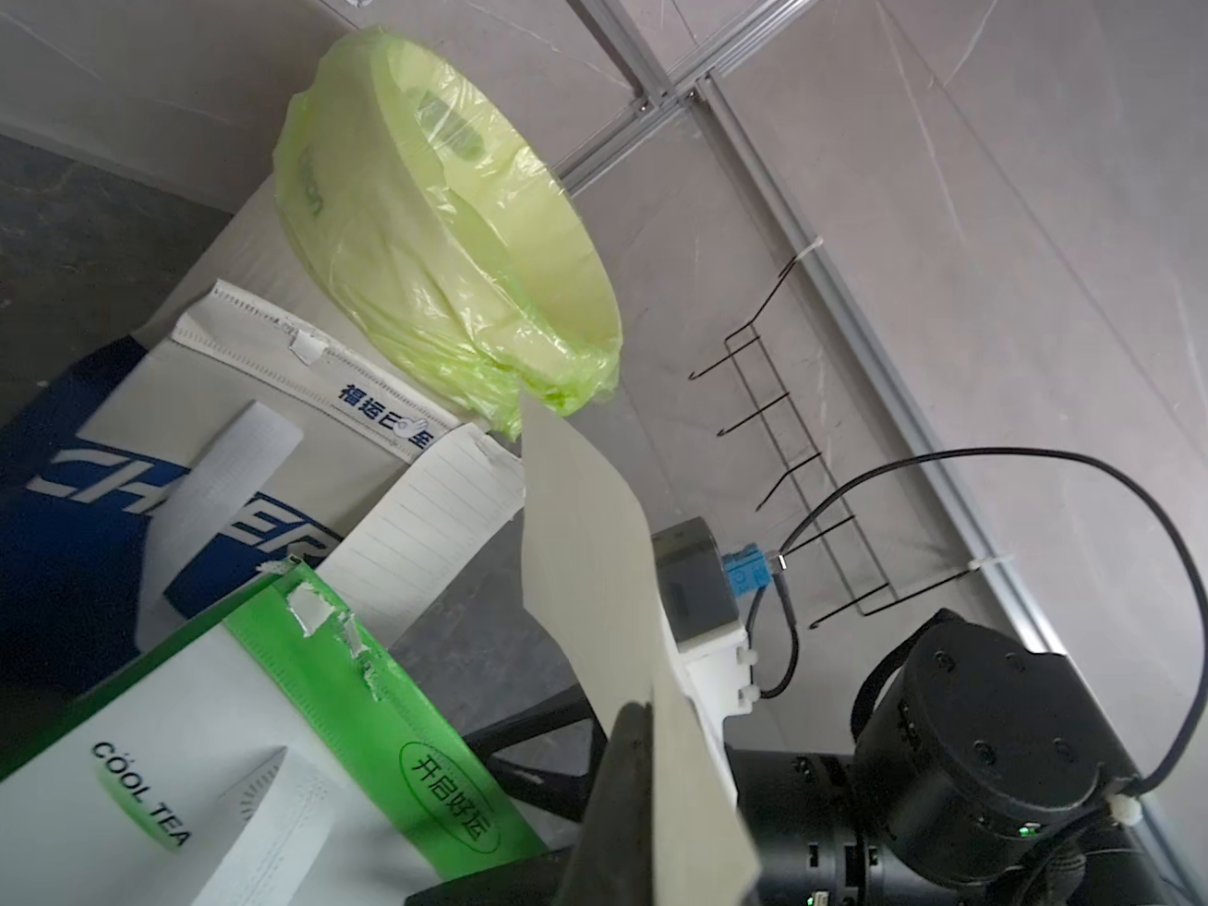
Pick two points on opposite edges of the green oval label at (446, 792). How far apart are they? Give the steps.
Real size ≈ 5.3 cm
Opposite edges: (406, 743), (493, 850)
Apparent size = sqrt((493 - 406)^2 + (850 - 743)^2) = 138 px
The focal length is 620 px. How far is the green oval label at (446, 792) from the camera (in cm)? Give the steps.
Distance = focal length * real size / apparent size = 620 * 5.3 / 138 = 23.8 cm
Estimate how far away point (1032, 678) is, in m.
0.21
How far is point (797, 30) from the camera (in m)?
0.80
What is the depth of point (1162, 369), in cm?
61.6
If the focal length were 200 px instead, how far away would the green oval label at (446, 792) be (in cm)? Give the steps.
Distance = focal length * real size / apparent size = 200 * 5.3 / 138 = 7.7 cm
